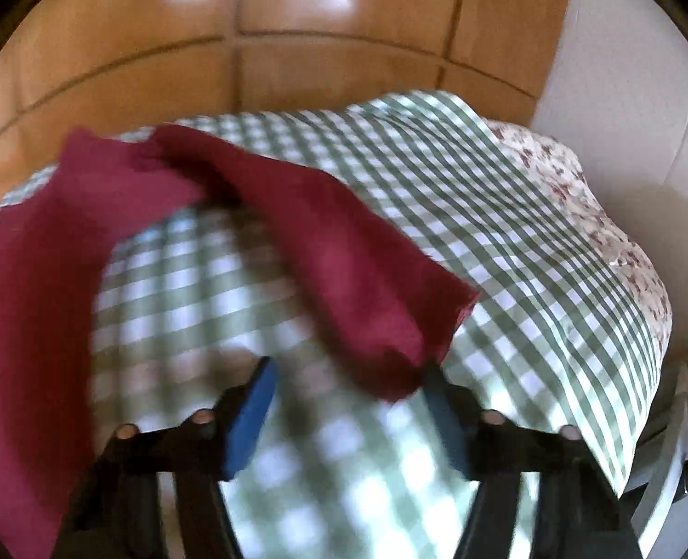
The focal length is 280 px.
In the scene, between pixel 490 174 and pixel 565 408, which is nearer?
pixel 565 408

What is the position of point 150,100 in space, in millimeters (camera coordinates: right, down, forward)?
(-320, -306, 324)

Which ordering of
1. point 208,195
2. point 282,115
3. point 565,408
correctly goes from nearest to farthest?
point 565,408
point 208,195
point 282,115

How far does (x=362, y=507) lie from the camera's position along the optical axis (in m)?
0.09

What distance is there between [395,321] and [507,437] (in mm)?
82

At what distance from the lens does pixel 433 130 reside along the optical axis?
0.41m

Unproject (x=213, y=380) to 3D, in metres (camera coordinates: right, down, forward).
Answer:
(-0.061, 0.046, 0.117)

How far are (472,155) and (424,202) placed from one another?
0.685ft

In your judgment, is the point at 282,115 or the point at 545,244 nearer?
the point at 545,244

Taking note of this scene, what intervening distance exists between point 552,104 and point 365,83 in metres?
0.61

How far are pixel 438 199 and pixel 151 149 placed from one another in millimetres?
290

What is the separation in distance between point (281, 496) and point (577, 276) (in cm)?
31.5

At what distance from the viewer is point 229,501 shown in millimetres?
82

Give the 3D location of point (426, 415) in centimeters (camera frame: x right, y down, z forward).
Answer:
(3.9, 6.4, 12.1)

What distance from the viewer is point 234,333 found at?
13.6 cm

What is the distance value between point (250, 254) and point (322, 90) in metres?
0.43

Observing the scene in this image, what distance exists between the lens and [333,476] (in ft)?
0.32

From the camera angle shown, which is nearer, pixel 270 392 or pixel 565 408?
pixel 270 392

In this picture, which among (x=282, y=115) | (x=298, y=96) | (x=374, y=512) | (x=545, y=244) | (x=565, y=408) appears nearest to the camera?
(x=374, y=512)

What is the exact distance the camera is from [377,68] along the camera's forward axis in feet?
1.44

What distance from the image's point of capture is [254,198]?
16.8 centimetres

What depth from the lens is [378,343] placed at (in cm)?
13.1

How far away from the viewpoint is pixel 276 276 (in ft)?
0.54
